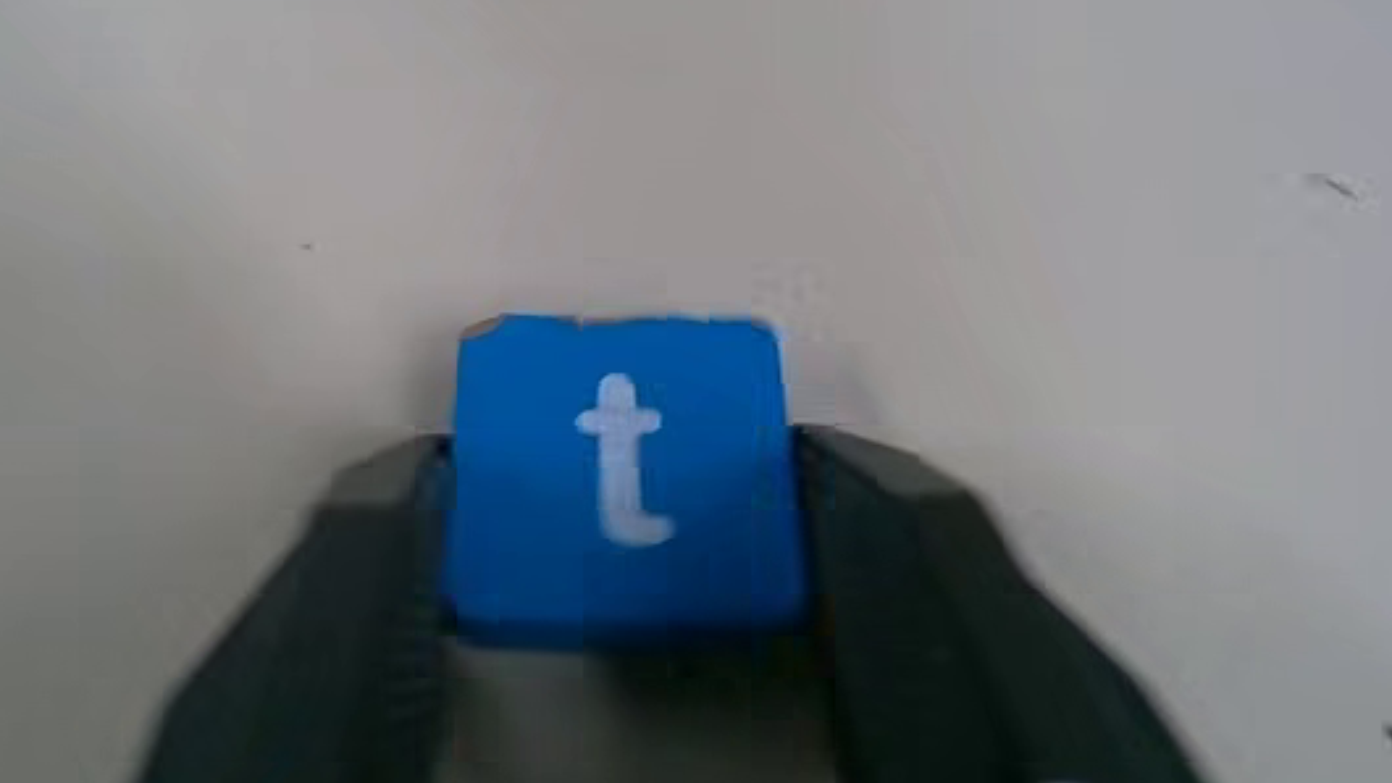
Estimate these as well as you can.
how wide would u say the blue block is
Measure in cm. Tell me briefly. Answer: Maybe 3.1cm.
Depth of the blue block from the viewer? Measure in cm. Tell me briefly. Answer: It's roughly 9.4cm from the lens.
